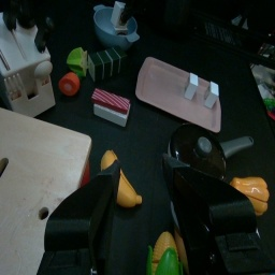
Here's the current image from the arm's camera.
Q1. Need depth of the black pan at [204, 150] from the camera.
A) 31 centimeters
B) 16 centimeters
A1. A)

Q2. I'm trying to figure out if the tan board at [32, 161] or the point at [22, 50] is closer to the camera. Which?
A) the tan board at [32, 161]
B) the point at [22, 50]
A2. A)

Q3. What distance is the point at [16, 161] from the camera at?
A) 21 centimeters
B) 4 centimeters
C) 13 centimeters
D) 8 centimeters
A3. A)

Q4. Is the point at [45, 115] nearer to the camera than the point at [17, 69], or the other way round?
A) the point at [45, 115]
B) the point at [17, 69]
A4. B)

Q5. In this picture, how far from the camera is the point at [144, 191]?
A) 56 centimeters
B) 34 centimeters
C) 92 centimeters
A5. B)

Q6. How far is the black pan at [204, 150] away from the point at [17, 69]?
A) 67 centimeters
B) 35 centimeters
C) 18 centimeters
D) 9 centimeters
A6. B)

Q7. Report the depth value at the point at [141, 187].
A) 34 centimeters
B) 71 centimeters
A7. A)

